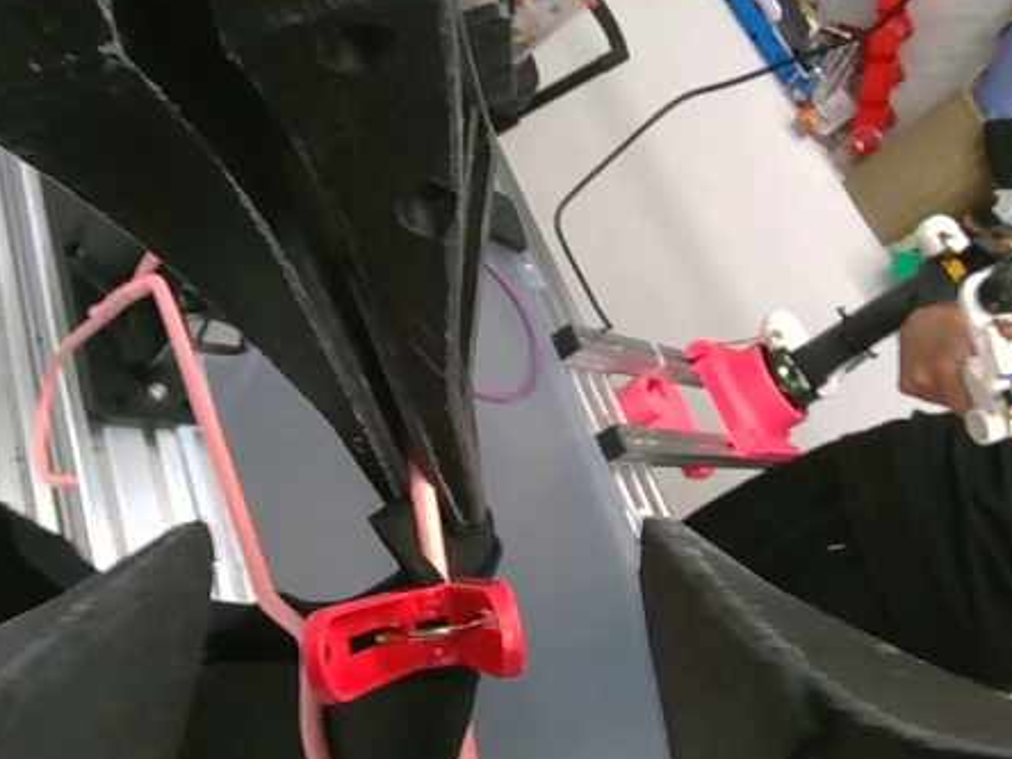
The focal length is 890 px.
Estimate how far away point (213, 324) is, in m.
0.553
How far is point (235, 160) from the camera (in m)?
0.108
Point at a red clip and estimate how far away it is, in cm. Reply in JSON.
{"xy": [363, 646], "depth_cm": 13.3}
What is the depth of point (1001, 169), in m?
2.016
